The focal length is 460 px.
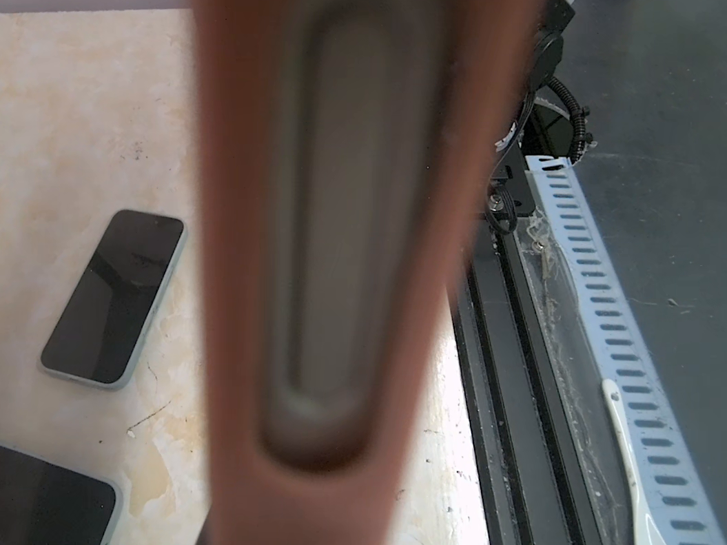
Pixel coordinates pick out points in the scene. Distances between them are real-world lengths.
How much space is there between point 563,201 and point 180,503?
1.271 ft

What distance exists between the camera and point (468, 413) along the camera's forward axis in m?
0.348

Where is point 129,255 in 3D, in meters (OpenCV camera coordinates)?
(-0.201, -0.014, 0.366)

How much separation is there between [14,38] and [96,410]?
1.698ft

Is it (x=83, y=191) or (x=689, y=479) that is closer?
(x=689, y=479)

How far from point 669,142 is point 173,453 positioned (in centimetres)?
51.3

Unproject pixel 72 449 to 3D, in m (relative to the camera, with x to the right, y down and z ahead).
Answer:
(-0.201, 0.116, 0.291)

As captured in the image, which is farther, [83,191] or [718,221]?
[718,221]

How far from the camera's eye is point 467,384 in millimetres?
359

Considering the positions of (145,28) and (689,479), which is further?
(145,28)

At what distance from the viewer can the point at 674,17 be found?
622 millimetres

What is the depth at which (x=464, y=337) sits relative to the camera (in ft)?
1.226

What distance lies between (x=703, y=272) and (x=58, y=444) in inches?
19.76

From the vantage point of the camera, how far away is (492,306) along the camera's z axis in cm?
39.1

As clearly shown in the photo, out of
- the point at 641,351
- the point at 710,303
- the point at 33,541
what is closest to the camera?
the point at 33,541

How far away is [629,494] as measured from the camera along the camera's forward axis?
0.330 metres

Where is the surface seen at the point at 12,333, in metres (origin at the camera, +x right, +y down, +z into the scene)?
(-0.282, 0.047, 0.325)

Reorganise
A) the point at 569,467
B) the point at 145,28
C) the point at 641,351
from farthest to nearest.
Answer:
the point at 145,28 → the point at 641,351 → the point at 569,467

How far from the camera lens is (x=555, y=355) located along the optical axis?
0.372 m

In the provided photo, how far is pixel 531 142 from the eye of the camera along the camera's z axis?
0.496 metres

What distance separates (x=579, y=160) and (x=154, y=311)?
16.01 inches

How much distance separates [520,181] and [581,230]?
6.2cm

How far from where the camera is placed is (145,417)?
1.016 feet
